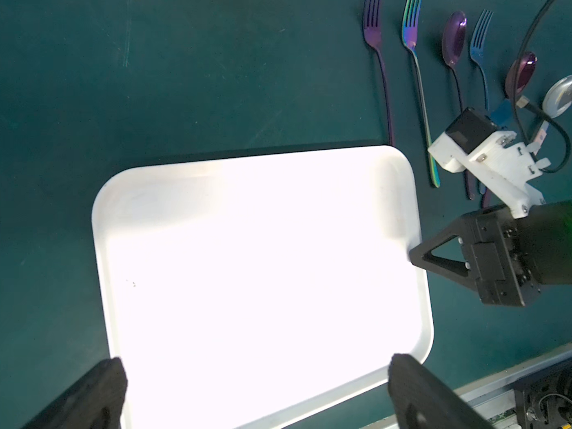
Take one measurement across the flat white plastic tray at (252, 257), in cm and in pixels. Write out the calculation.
Actual span ≈ 31.7 cm
Edge pixels: (103, 310), (426, 273)
Apparent span = √((426 − 103)² + (310 − 273)²) = 325 px
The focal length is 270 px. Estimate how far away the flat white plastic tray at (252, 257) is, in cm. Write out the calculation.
Depth = focal length × actual span ÷ apparent span = 270 × 31.7 ÷ 325 = 26.3 cm
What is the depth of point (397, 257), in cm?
29.8
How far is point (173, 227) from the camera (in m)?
0.23
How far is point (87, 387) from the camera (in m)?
0.08
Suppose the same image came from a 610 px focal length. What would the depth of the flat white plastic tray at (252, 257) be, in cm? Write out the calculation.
Depth = focal length × actual span ÷ apparent span = 610 × 31.7 ÷ 325 = 59.5 cm
